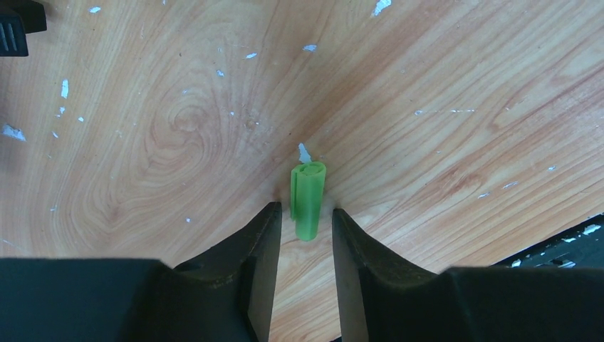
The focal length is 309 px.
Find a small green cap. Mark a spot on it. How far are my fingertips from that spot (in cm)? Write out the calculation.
Where the fingertips would meet: pixel (305, 212), depth ~ 14.9 cm
Small green cap: pixel (308, 200), depth ~ 13.7 cm
Ahead = object depth - fingertip depth = 13.7 - 14.9 = -1.2 cm
Right of the fingertips ~ 0.1 cm
Down from the fingertips ~ -0.7 cm
Straight-line distance = sqrt(ahead**2 + right**2 + down**2) = sqrt((-1.2)**2 + 0.1**2 + (-0.7)**2) = 1.4 cm
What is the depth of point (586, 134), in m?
0.116
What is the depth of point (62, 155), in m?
0.143
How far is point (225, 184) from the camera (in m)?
0.145
